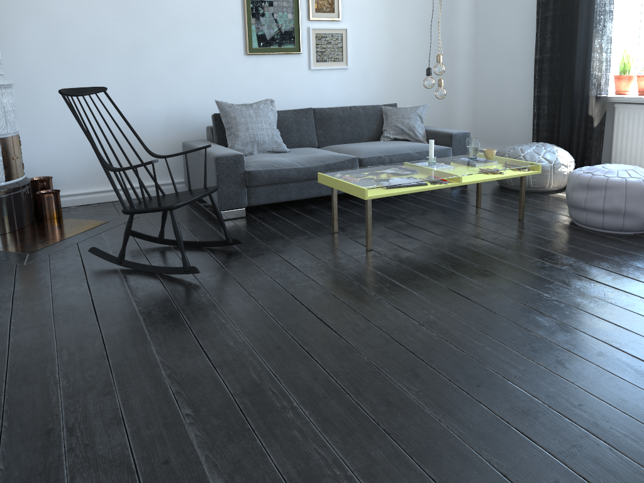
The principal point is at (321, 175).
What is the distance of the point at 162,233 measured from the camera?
3.47 m

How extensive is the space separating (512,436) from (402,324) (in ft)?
2.52

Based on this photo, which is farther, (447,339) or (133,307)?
(133,307)

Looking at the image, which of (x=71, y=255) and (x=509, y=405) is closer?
(x=509, y=405)

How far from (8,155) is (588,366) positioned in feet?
12.4

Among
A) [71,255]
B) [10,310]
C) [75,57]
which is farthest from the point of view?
[75,57]

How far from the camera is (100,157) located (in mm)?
3023

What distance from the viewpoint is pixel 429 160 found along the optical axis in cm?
385

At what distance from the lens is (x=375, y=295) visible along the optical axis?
2.65m

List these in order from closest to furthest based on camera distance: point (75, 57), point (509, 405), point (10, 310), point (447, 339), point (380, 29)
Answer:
point (509, 405), point (447, 339), point (10, 310), point (75, 57), point (380, 29)

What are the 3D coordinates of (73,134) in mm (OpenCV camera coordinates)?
(-2044, -333, 4551)

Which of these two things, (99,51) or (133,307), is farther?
(99,51)

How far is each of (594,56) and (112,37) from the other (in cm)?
412

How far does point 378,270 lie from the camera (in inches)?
117

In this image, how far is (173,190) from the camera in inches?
196

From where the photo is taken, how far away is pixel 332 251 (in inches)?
131

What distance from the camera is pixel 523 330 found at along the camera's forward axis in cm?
227

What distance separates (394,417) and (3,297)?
2.09 metres

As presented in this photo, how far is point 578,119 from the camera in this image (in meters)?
5.03

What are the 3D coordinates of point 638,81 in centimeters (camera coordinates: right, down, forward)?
(276, -82, 483)

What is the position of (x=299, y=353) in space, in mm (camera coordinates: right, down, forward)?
(-89, 686, 2139)

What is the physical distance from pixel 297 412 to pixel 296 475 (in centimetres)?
28

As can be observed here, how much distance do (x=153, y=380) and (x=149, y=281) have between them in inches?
39.4
